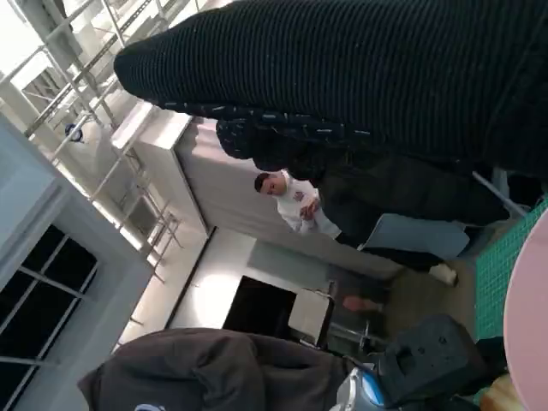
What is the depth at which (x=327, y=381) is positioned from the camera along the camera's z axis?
0.744m

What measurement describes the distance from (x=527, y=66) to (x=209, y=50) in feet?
0.185

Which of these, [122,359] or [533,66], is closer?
[533,66]

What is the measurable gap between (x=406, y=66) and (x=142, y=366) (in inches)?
33.57

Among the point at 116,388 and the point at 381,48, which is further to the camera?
the point at 116,388

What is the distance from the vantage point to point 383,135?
0.064 metres

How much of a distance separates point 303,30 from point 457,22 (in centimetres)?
2.5

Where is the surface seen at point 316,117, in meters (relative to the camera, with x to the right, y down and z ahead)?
(0.008, -0.017, 0.068)

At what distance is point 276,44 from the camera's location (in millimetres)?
64

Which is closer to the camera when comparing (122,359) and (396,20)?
(396,20)

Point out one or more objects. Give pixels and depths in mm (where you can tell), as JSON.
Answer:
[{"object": "person", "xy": [295, 201]}, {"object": "glove", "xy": [360, 69], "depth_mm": 60}]

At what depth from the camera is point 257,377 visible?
72.1cm

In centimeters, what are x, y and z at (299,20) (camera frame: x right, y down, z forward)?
(0.5, -3.4, 6.3)

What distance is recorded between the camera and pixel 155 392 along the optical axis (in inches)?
28.90

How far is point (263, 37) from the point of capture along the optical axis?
6.6 cm

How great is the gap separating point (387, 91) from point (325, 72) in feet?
0.038

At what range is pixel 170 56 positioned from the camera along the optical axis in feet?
0.249

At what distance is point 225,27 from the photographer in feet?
0.229
